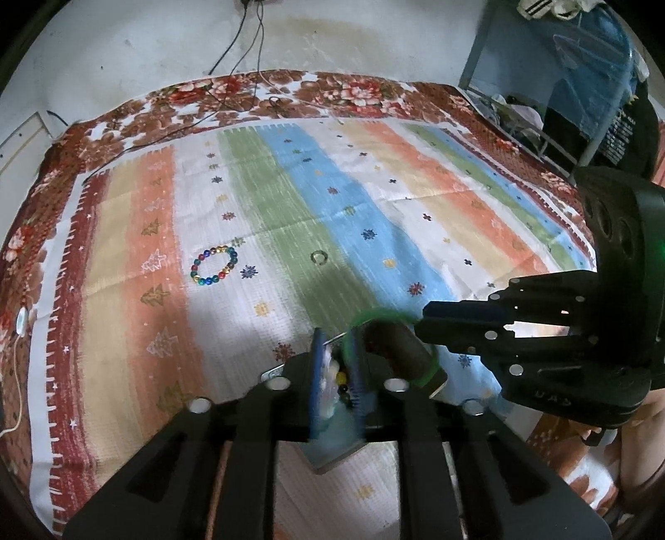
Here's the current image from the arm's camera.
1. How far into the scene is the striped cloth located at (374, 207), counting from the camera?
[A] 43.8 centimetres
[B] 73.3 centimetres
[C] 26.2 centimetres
[A] 43.8 centimetres
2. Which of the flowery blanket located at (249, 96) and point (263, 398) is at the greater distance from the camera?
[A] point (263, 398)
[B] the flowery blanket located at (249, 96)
[B] the flowery blanket located at (249, 96)
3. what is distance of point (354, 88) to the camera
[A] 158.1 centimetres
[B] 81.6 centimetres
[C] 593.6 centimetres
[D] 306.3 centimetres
[B] 81.6 centimetres
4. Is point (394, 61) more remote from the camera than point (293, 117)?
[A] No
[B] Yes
[B] Yes
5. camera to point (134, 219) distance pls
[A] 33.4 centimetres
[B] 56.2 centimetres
[A] 33.4 centimetres
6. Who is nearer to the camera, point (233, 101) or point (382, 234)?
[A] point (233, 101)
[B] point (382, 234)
[B] point (382, 234)
